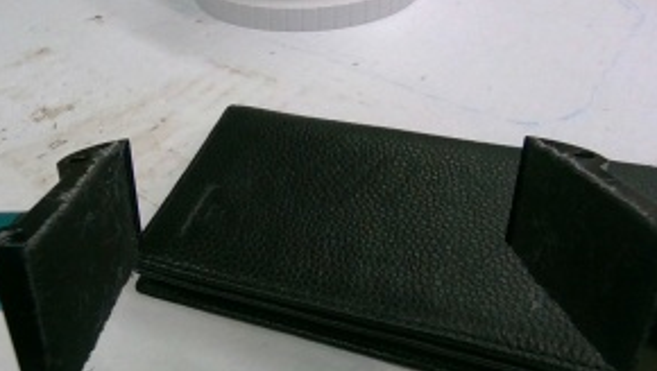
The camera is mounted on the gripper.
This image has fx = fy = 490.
<question>Now determine: the spot at [137, 123] or the spot at [39, 243], which is farther from the camera?</question>
<answer>the spot at [137, 123]</answer>
<question>Now determine: the spot at [87, 197] or the spot at [46, 75], which is farther from the camera?</question>
<answer>the spot at [46, 75]</answer>
<question>Now determine: the spot at [134, 306] or the spot at [306, 23], which is farther from the camera?</question>
<answer>the spot at [306, 23]</answer>
